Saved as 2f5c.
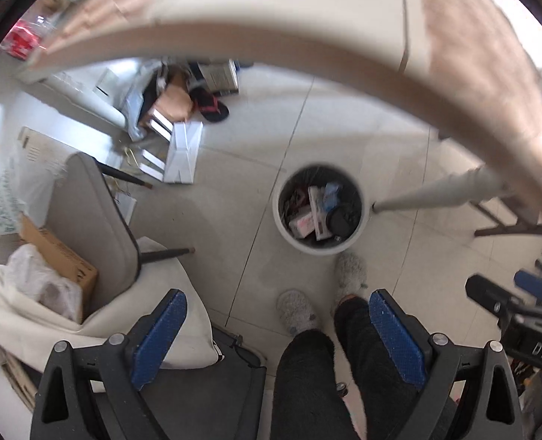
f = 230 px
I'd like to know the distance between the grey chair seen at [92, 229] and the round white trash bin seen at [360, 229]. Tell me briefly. Best guess: 65.8 cm.
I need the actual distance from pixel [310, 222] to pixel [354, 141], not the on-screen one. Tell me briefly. Approximately 46.1 cm.
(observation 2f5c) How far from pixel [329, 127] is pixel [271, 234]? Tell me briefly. roughly 48.8 cm
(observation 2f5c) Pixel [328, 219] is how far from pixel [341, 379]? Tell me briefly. About 71.6 cm.
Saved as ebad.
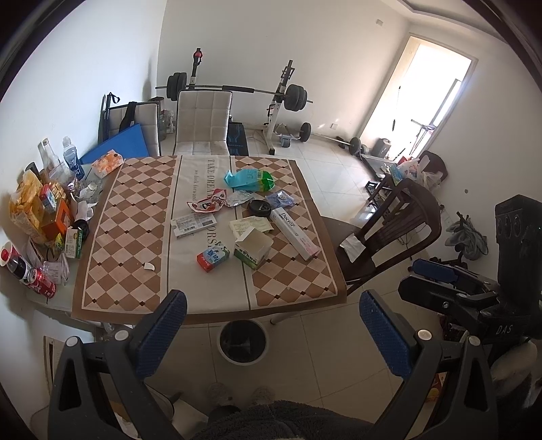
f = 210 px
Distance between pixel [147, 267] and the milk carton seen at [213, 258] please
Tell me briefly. Around 16.7 cm.
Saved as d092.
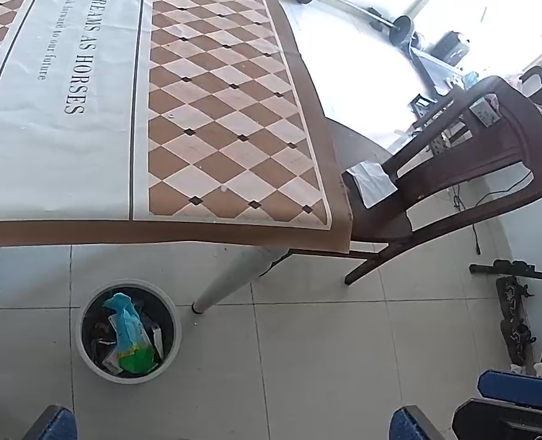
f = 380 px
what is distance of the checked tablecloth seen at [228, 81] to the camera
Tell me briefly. Depth: 60.4 cm.
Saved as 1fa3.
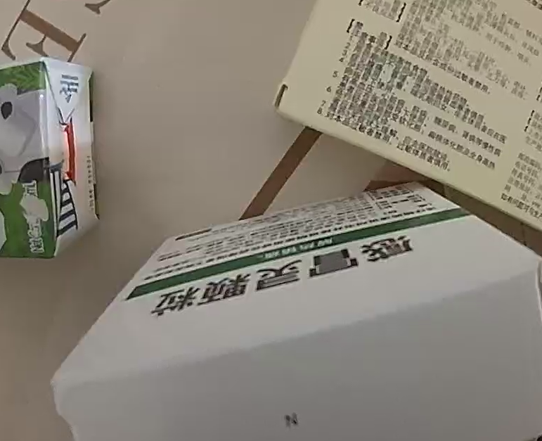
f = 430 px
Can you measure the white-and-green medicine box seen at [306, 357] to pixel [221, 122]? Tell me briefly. Close to 13.6 cm.
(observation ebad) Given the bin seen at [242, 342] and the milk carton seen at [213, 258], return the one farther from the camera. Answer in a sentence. My answer is the bin.
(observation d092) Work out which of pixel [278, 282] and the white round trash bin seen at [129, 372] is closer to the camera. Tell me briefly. The white round trash bin seen at [129, 372].
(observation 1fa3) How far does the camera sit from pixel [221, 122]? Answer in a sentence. The camera is 17.4 cm from pixel [221, 122].
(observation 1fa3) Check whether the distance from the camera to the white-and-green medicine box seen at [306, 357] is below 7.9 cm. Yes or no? Yes
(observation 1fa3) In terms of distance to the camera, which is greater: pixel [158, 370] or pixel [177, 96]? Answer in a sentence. Pixel [177, 96] is further away.
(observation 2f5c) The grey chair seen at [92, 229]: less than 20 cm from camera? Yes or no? No
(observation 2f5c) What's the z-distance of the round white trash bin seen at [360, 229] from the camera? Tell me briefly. Maybe 55.8 cm.
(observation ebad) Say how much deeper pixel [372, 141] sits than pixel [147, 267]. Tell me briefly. About 235.5 cm.
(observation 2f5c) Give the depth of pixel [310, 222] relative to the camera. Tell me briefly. Close to 61.1 cm.
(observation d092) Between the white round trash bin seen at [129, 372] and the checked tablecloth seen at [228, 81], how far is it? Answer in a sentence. I get 66.3 cm.
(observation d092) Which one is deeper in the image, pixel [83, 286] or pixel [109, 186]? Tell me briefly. Looks like pixel [83, 286].
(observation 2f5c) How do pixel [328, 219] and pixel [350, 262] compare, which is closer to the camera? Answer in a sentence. It's pixel [328, 219].
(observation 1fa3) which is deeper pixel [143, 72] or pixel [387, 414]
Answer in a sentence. It would be pixel [143, 72].
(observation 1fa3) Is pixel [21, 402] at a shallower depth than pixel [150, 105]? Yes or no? No
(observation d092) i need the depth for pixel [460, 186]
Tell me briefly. Maybe 219.4 cm.
